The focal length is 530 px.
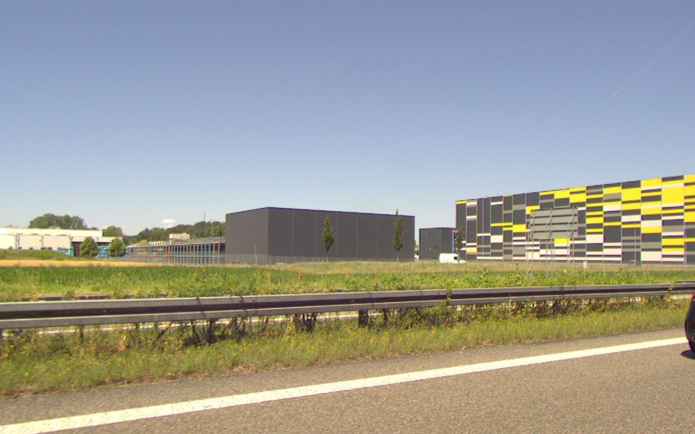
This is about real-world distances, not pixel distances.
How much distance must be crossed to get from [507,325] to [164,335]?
18.3 feet

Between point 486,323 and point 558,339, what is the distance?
1.14m

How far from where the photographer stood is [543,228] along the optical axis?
48318 millimetres

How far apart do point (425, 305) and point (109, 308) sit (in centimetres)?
551

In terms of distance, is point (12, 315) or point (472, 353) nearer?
point (12, 315)

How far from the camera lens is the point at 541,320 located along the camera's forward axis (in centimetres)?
1042

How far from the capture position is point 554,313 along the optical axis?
11455 mm

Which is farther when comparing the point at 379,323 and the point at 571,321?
the point at 571,321

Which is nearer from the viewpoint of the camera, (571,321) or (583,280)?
(571,321)

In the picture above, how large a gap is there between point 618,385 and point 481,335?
2.78 metres

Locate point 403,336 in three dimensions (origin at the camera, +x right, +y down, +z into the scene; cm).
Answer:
(84, 176, 809)

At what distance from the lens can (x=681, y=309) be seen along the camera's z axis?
625 cm

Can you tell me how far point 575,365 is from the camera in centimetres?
700

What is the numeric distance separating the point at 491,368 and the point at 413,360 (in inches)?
38.3

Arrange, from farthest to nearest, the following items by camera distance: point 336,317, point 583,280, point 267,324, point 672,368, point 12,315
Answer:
point 583,280 → point 336,317 → point 267,324 → point 672,368 → point 12,315

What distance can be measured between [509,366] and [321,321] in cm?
312

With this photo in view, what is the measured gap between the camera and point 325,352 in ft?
22.9

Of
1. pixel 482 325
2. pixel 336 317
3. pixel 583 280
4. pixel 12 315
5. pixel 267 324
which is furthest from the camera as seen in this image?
pixel 583 280

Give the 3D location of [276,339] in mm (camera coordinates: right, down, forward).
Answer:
(-1071, 1778, 7827)

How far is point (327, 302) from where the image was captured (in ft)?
28.1

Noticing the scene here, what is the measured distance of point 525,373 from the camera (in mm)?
6510

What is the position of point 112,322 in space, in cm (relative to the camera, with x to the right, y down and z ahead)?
(-323, 139, 694)

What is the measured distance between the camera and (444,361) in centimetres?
695
